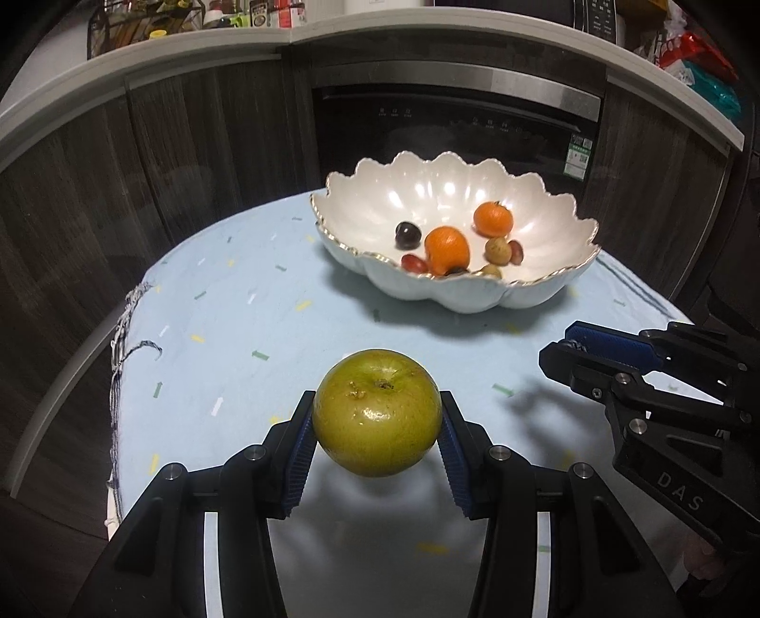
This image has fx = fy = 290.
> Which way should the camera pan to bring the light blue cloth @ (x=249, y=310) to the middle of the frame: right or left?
left
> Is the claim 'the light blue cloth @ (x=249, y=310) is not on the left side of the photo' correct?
no
